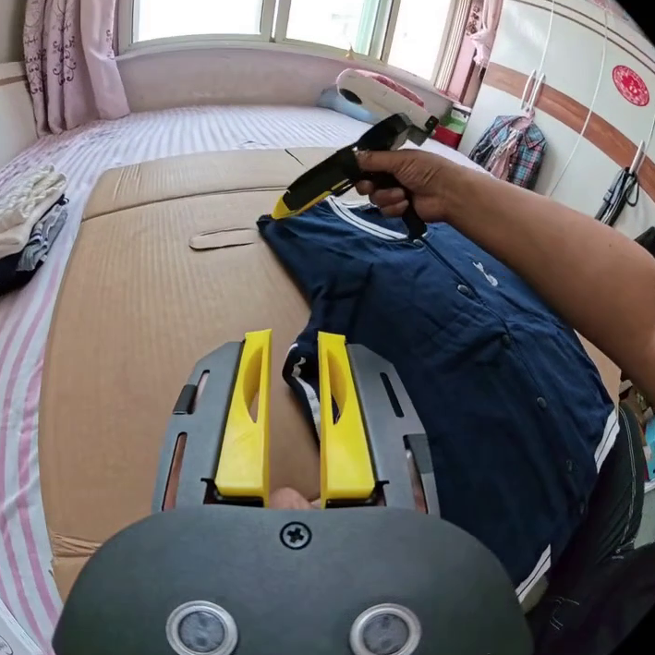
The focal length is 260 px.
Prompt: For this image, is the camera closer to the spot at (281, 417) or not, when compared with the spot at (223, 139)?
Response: Yes.

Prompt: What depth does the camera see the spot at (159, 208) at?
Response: 18.1 inches.

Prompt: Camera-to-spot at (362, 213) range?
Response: 23.2 inches.

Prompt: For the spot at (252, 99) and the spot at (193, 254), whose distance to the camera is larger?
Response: The spot at (252, 99).

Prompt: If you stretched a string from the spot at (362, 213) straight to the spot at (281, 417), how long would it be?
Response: 20.0 inches.

